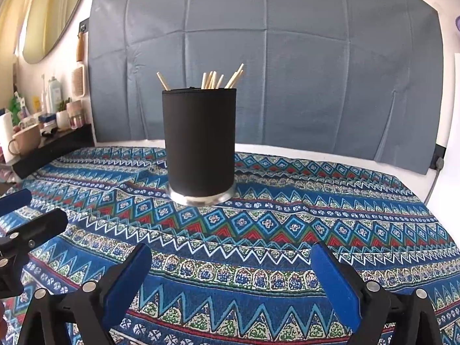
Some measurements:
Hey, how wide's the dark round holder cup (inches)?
3.9 inches.

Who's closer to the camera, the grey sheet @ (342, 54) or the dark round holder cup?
The dark round holder cup.

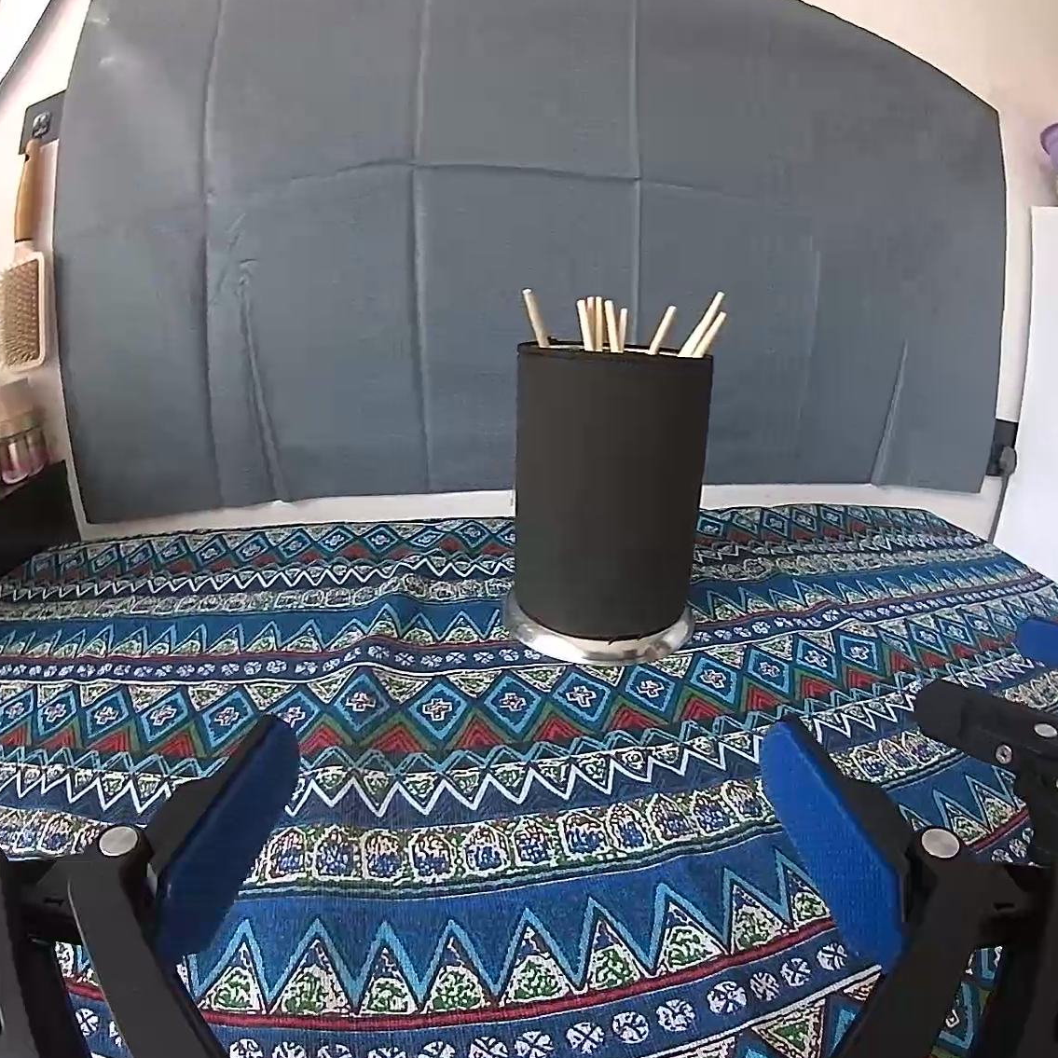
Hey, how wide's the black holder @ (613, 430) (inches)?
3.9 inches.

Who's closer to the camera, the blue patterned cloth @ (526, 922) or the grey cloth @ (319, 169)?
The blue patterned cloth.

